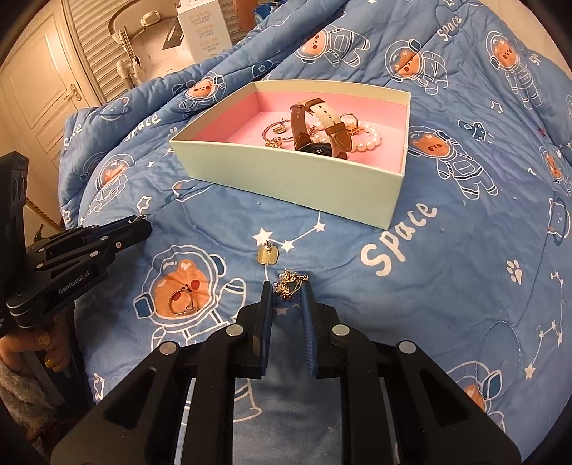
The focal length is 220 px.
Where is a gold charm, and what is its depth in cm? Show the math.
Position in the image: (288, 282)
Edges: (277, 294), (297, 274)
Size in pixels = √((297 - 277)² + (294 - 274)²) = 28 px
Real size ≈ 1.7 cm
Depth = focal length × real size / size in pixels = 220 × 1.7 / 28 = 13.4 cm
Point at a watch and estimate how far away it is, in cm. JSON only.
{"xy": [315, 129], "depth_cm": 22.3}
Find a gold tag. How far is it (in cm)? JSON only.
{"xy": [267, 254], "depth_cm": 14.4}
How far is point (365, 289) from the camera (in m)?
0.118
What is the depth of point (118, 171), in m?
0.245
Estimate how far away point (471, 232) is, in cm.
12.0
